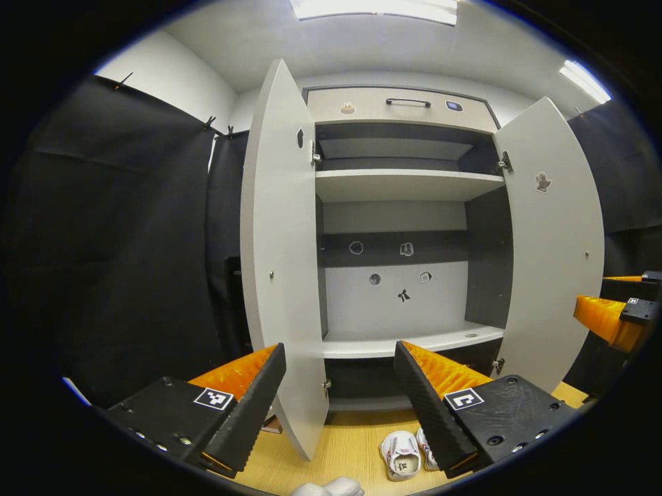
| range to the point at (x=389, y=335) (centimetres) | 62 |
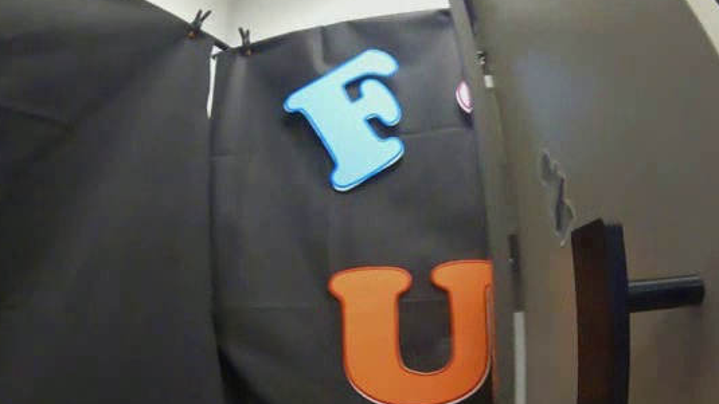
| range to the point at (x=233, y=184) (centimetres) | 93 |
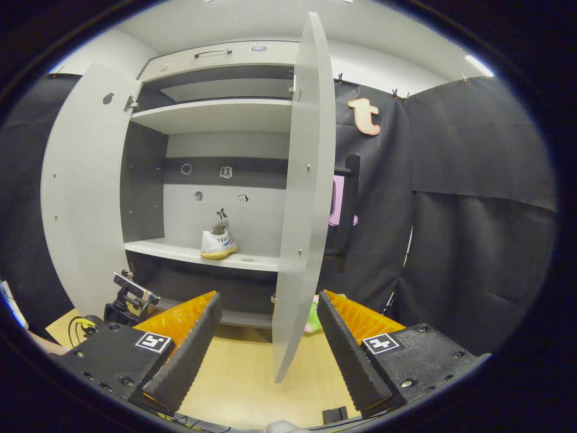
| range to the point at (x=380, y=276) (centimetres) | 103 |
